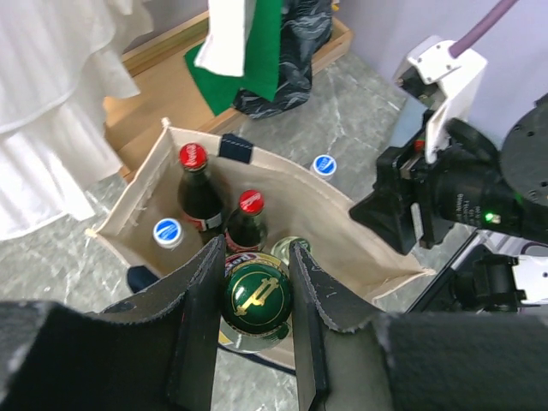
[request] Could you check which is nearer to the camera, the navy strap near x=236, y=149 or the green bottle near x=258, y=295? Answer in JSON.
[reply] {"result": "green bottle"}
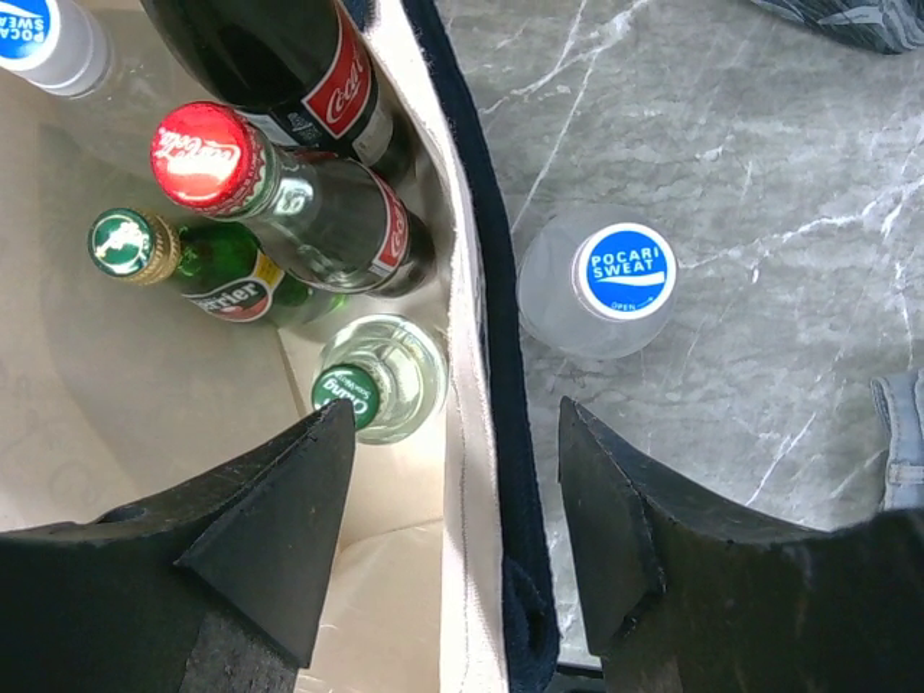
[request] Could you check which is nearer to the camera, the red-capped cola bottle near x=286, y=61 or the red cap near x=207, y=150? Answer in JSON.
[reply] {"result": "red cap"}
